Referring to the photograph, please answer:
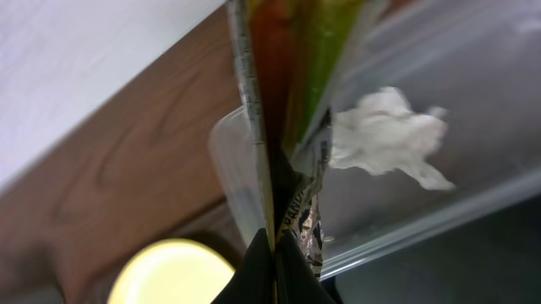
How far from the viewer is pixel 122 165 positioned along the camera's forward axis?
1.242ft

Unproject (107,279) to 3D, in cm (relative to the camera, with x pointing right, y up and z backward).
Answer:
(-20.4, -16.3, -34.5)

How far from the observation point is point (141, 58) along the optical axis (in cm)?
37.5

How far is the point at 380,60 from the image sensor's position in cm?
28.4

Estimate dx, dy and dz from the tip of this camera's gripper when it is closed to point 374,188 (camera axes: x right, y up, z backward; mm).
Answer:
(99, 0, -158)

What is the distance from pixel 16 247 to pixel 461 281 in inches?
22.73

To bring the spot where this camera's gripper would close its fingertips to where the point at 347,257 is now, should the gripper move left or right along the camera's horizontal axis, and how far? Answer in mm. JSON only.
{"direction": "right", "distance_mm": 74}

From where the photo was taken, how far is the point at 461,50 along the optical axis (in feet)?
0.85

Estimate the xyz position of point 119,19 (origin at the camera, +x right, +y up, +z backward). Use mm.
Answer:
(-173, 154, -317)

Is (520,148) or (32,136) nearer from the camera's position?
(520,148)

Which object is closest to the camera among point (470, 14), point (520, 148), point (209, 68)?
point (520, 148)

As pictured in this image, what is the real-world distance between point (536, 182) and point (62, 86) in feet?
1.66

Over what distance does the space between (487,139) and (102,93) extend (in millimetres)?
455

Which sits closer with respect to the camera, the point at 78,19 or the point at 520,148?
the point at 520,148

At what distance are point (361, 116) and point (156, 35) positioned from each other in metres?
0.29

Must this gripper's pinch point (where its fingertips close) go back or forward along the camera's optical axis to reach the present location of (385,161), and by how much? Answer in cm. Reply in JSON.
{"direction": "forward", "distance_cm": 13.9}

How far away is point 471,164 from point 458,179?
0.02 metres

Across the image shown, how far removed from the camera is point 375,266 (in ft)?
0.82

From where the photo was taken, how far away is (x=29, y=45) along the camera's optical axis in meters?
0.29

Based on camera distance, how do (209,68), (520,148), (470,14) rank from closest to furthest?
(520,148) → (470,14) → (209,68)

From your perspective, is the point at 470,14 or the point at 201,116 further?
the point at 201,116

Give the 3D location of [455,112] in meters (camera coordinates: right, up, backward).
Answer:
(0.172, 0.035, -0.250)

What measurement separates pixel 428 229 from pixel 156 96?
14.20 inches

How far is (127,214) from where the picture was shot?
0.36 m

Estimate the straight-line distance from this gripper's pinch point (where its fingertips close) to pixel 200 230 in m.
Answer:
0.24

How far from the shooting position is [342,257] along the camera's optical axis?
0.834 ft

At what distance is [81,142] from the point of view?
0.41 m
